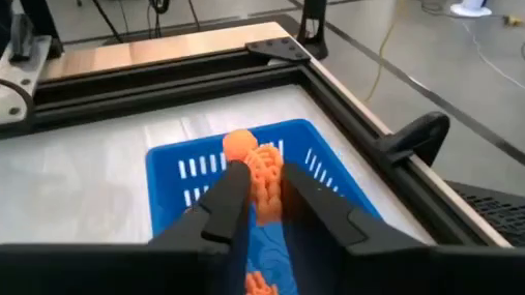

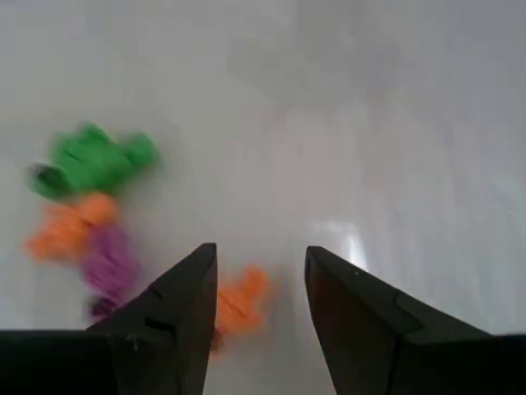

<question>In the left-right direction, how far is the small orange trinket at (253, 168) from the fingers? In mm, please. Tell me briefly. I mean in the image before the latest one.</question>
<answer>Just about 4 millimetres to the left.</answer>
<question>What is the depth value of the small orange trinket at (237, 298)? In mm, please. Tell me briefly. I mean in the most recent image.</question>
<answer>About 135 millimetres.</answer>
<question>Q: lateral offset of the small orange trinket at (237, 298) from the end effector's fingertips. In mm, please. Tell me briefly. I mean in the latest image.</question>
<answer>7 millimetres to the left, roughly.</answer>
